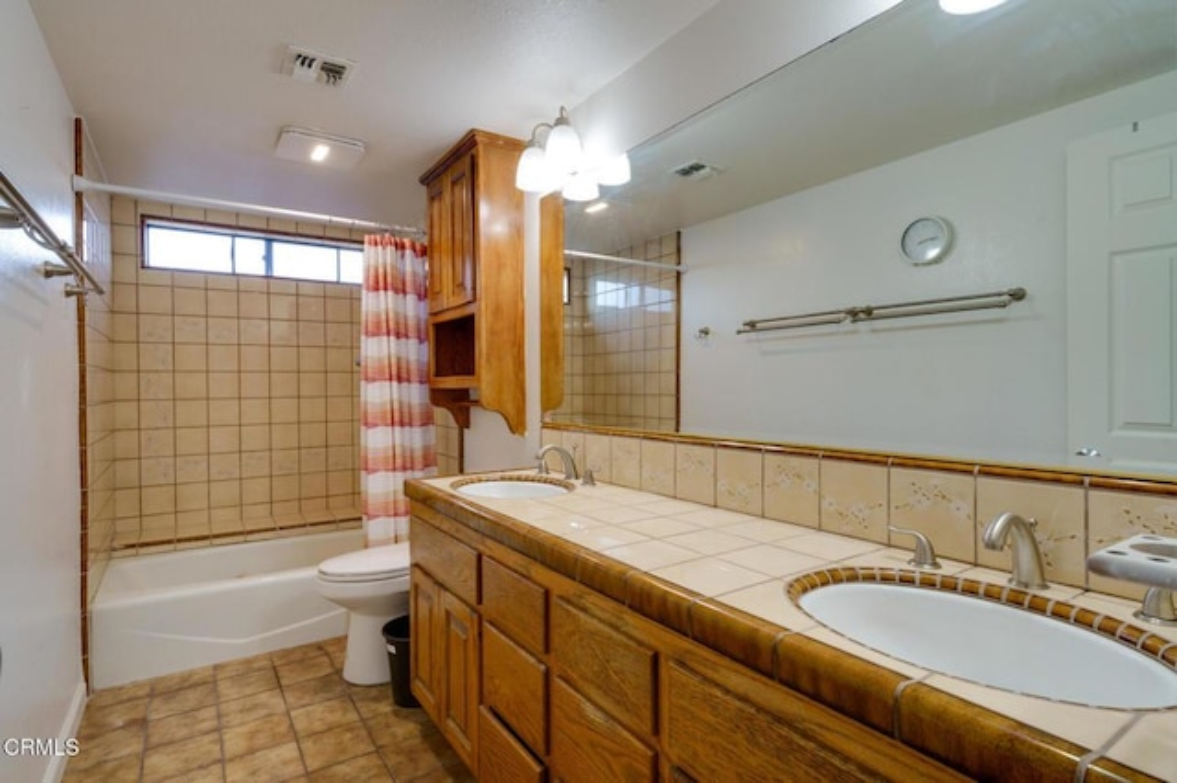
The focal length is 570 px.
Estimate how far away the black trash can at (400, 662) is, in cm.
211.9
